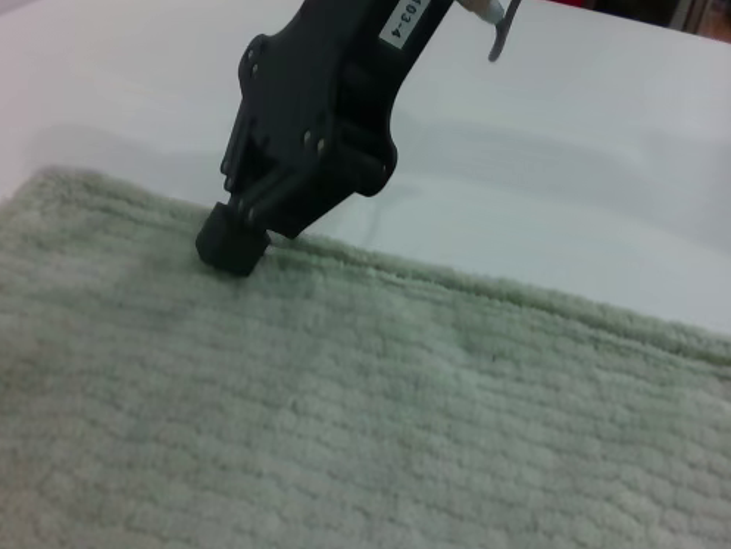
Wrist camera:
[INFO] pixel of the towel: <327, 452>
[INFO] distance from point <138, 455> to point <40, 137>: 19.4 cm
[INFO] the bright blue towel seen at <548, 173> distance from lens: can't see any bright blue towel
